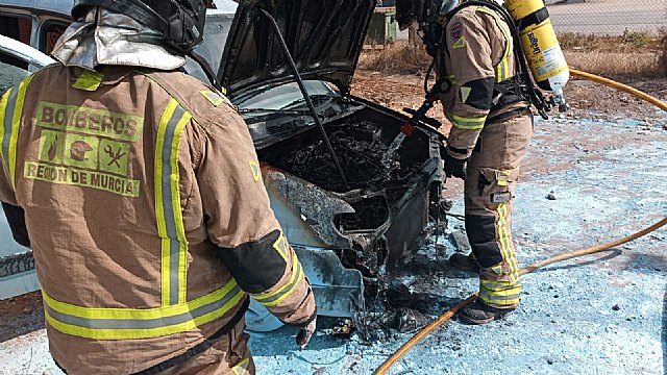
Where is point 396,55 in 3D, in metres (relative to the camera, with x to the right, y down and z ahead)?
(1.32, -2.75, 12.32)

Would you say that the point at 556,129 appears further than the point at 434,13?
Yes

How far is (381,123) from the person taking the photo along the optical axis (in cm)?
435

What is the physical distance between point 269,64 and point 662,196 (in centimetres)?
368

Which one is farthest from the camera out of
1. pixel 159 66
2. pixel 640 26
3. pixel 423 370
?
pixel 640 26

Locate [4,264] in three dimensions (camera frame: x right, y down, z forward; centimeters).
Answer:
(-173, 40, 311)

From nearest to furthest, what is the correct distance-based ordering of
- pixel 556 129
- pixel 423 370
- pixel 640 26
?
pixel 423 370 < pixel 556 129 < pixel 640 26

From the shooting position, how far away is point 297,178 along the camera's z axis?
9.77 feet

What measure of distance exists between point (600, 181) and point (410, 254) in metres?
2.81

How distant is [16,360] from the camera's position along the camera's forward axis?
3.27 metres

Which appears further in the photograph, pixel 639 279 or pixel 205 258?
pixel 639 279

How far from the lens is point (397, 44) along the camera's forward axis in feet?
42.8

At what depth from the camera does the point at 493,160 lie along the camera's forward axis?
11.3 ft

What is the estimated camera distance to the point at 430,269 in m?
4.16

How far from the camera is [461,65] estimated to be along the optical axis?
318 cm

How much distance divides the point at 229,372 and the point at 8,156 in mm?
892

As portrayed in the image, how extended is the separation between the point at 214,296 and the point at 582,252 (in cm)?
330

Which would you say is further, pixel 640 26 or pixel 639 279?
pixel 640 26

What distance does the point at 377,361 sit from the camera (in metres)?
3.20

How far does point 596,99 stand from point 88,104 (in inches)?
329

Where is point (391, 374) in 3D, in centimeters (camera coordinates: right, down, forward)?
(30, 99, 311)

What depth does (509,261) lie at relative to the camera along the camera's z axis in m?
3.51

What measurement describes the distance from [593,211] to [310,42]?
9.20 feet
